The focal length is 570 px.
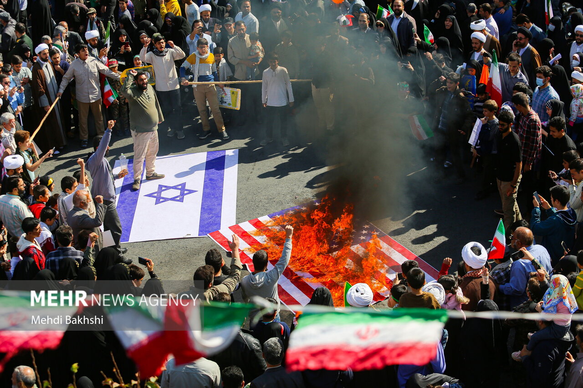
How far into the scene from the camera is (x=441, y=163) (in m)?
9.85

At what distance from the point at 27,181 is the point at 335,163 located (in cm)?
508

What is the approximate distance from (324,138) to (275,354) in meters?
7.29

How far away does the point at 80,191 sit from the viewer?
708 cm

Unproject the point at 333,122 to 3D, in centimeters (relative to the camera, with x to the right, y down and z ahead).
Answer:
(86, -146, 1161)

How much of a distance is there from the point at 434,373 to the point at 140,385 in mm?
2664

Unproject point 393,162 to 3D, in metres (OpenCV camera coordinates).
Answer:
(1.80, -0.55, 10.02)

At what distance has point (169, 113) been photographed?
12414mm

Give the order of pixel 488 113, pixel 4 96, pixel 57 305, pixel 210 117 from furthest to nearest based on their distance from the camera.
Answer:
pixel 210 117 → pixel 4 96 → pixel 488 113 → pixel 57 305

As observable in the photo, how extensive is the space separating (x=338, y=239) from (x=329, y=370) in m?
3.70

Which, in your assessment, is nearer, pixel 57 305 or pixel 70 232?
pixel 57 305

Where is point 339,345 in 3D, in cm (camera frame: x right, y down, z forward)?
(34, 108, 404)

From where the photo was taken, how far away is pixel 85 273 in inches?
232

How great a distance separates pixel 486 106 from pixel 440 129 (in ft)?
4.22

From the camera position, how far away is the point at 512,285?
5.71 meters

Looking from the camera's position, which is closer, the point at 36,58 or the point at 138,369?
the point at 138,369

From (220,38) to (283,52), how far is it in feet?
5.71

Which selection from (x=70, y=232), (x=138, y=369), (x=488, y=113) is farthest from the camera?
(x=488, y=113)

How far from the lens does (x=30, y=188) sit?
8.02 m

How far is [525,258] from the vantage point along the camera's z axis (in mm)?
5742

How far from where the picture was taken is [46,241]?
6691mm

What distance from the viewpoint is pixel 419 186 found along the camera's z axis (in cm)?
956

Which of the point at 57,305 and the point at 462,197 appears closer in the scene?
the point at 57,305
